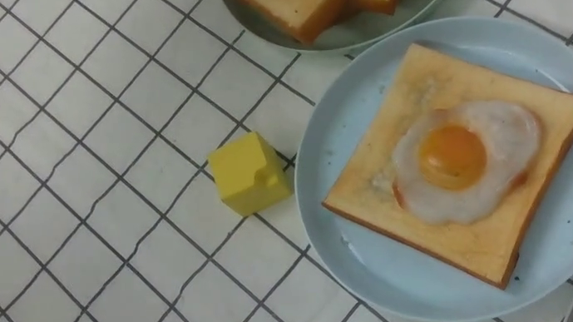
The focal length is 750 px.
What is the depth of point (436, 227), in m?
0.424
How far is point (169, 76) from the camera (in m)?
0.545
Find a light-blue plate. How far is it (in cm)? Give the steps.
Position in the image: (392, 275)
Edges: (435, 21), (485, 318)
Size in pixels = √((485 - 435)² + (318 - 21)²) = 301 px
Physical size ≈ 18.5 cm
Depth = focal length · physical size / size in pixels = 750 · 18.5 / 301 = 46.1 cm
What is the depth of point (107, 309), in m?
0.493
